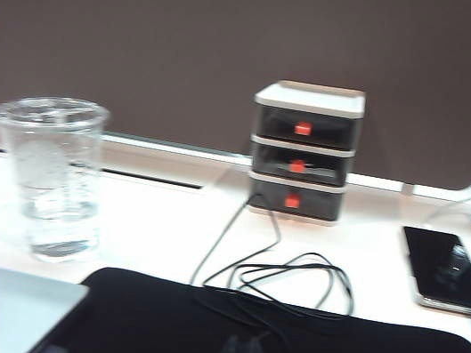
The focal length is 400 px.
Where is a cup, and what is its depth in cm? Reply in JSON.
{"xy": [51, 134], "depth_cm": 34.0}
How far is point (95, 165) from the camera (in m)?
0.385
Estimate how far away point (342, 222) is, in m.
0.552
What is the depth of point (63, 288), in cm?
33.6
